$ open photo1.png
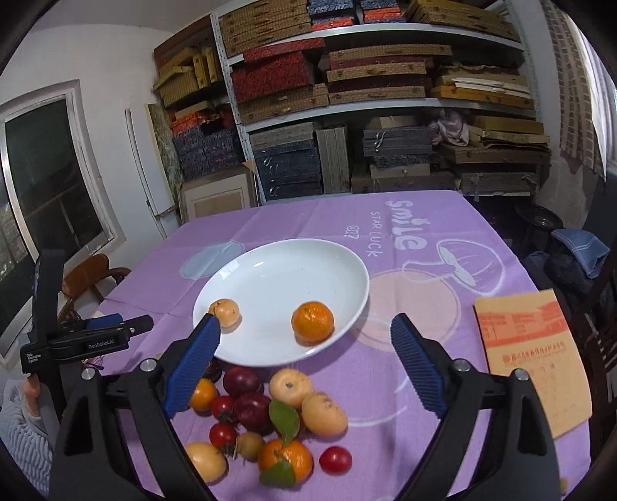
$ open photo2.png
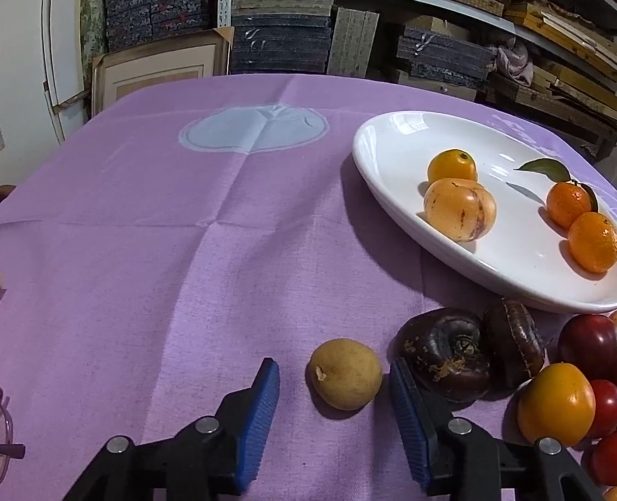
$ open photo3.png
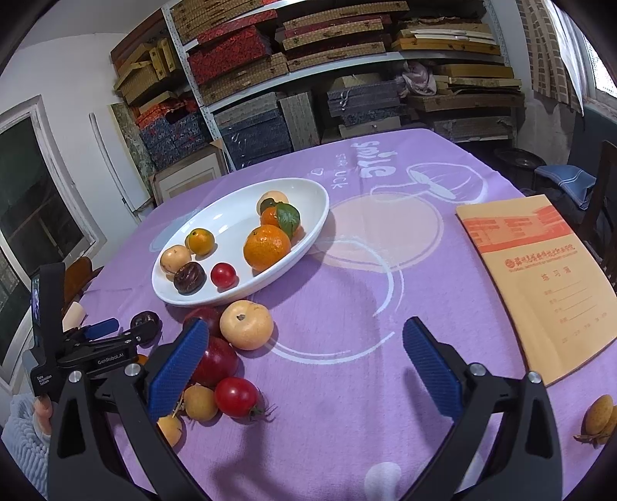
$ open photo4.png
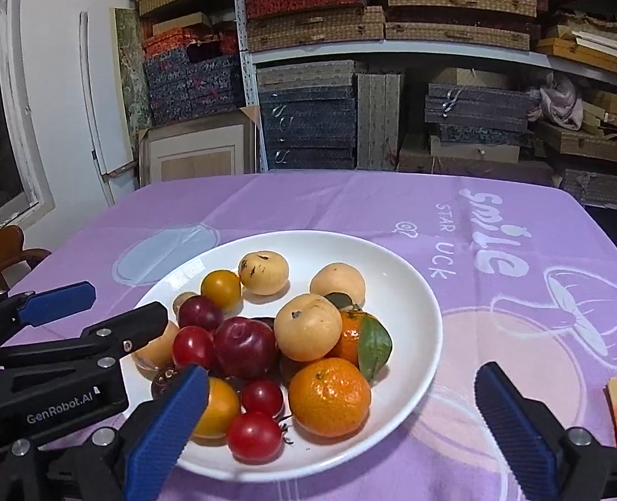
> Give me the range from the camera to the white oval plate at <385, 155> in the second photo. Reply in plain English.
Maybe 23.9 centimeters.
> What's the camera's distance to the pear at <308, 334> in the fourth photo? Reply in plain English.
Somewhere near 18.5 centimeters.
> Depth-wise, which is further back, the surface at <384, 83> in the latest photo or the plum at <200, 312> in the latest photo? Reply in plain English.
The surface at <384, 83> in the latest photo.
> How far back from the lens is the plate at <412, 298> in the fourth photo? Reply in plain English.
Close to 25.6 centimeters.
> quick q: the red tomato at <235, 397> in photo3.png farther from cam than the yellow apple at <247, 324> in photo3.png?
No.
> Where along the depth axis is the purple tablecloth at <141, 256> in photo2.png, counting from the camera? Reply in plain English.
About 17.3 centimeters.
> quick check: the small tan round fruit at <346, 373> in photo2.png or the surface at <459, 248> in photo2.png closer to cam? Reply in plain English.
Closer: the small tan round fruit at <346, 373> in photo2.png
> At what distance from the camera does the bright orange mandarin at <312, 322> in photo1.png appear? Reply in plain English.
Looks like 24.8 centimeters.
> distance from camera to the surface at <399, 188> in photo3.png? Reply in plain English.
Around 31.4 centimeters.
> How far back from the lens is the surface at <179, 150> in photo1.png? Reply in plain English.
Its depth is about 147.8 centimeters.
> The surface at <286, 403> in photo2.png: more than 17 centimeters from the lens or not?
No.
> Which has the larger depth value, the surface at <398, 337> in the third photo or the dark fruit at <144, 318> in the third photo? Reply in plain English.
It would be the dark fruit at <144, 318> in the third photo.
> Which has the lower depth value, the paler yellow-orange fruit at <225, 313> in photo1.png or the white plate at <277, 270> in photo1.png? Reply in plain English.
The paler yellow-orange fruit, it seems.
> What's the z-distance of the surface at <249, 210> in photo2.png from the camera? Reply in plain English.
Estimated at 20.7 centimeters.
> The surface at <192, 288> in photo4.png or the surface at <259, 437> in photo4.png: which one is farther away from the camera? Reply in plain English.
The surface at <192, 288> in photo4.png, it's more distant.
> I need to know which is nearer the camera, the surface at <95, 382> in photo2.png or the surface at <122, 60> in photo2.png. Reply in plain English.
That's the surface at <95, 382> in photo2.png.
